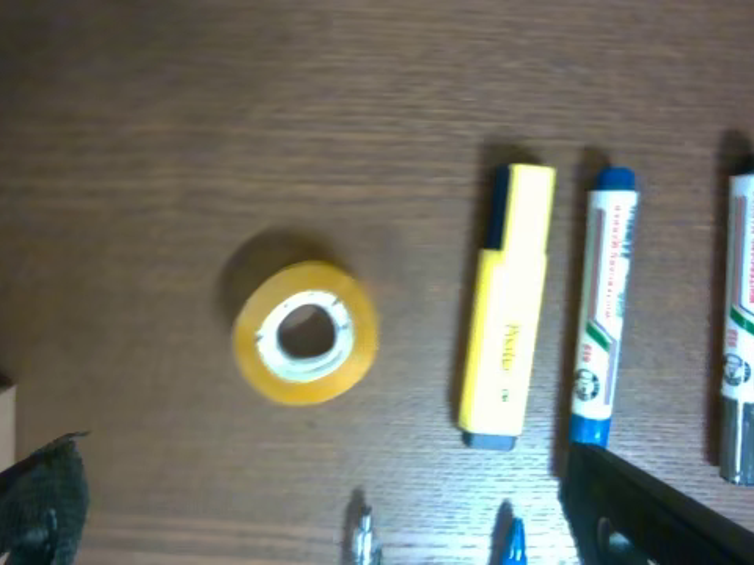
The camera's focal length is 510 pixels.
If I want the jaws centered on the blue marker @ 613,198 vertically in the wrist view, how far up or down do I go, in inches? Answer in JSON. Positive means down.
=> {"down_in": -0.7}
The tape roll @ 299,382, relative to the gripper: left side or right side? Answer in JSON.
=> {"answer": "left"}
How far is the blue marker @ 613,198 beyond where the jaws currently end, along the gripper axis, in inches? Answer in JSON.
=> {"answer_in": 4.8}
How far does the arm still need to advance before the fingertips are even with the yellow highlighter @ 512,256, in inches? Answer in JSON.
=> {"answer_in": 4.5}
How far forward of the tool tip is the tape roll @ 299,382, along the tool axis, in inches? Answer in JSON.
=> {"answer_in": 3.7}
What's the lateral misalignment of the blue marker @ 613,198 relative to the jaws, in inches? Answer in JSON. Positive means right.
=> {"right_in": 4.4}
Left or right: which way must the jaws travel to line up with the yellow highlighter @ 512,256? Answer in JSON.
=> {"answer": "right"}
